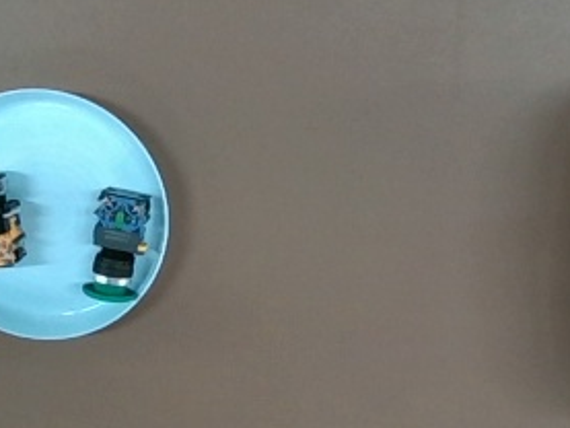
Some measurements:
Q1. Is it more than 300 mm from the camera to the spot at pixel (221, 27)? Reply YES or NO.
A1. YES

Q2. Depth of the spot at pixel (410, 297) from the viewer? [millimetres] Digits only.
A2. 601

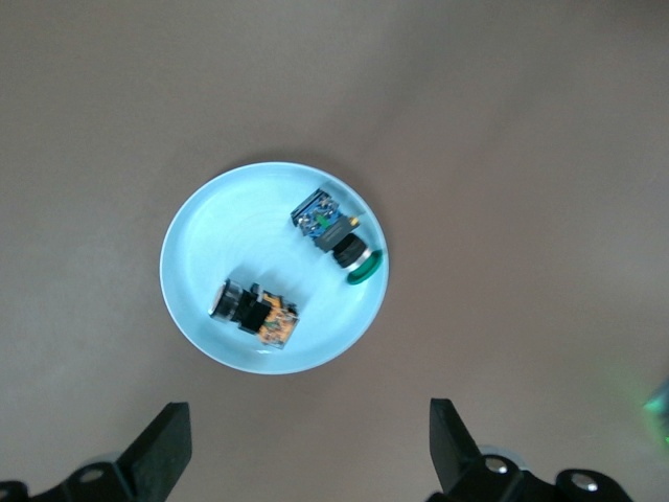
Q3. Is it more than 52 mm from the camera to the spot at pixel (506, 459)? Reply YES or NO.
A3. YES

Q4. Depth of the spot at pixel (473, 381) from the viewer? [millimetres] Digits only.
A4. 423

